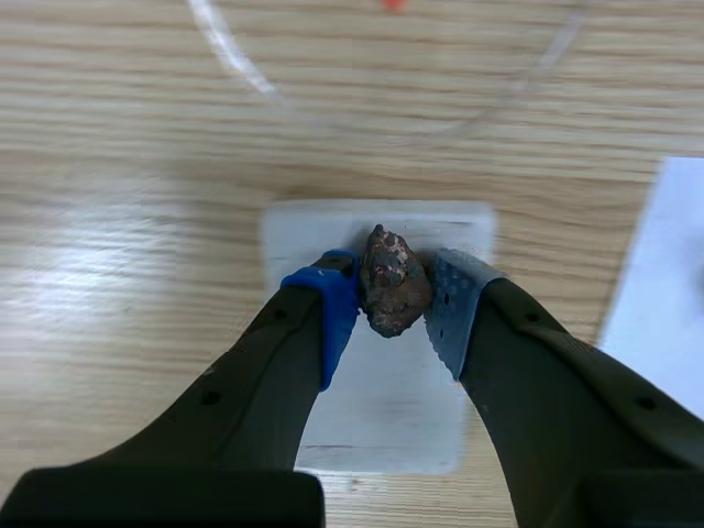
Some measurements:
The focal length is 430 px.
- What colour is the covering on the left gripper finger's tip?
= Bright blue
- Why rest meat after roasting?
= Resting lets the juices settle back into the meat, so less runs out when it's cut.
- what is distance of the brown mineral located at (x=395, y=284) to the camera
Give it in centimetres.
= 12.4
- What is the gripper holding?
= It is holding a small, rough, reddish-brown rock.
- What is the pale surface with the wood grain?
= It looks like a wooden tabletop.
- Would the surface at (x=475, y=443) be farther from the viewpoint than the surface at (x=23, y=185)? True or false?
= True.
